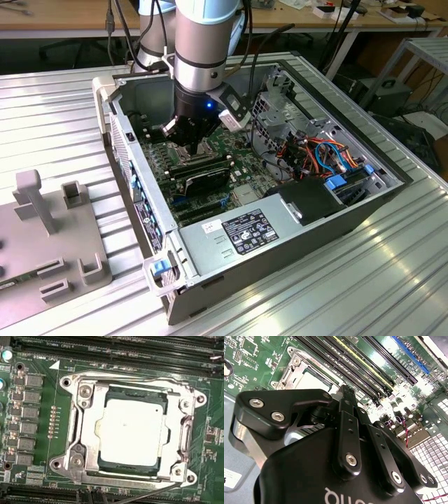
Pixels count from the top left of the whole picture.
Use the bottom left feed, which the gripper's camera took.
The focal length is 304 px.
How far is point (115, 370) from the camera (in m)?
0.21
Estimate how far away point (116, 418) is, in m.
0.20
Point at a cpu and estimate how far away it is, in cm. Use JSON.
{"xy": [131, 432], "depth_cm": 20.3}
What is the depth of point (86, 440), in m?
0.20
